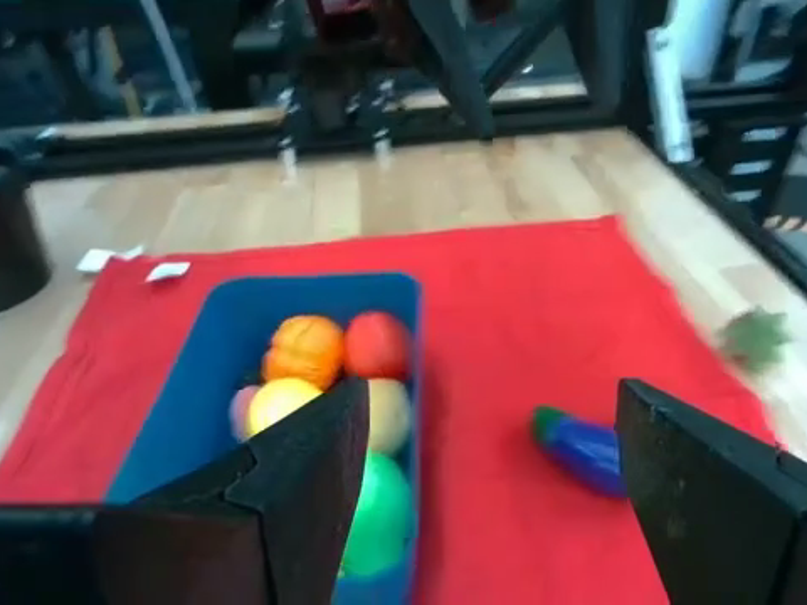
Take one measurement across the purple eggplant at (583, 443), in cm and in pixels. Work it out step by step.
True span ≈ 2.7 cm
Endpoints: (573, 472), (590, 423)
Span in the image = √((590 − 573)² + (472 − 423)²) = 52 px
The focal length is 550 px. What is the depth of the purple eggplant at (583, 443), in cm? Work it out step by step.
Depth = focal length × true span ÷ span in the image = 550 × 2.7 ÷ 52 = 28.6 cm
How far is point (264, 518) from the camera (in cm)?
5.9
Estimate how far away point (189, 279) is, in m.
0.442
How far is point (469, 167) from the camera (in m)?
0.598
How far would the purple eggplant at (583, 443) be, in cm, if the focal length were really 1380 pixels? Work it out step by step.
Depth = focal length × true span ÷ span in the image = 1380 × 2.7 ÷ 52 = 71.7 cm
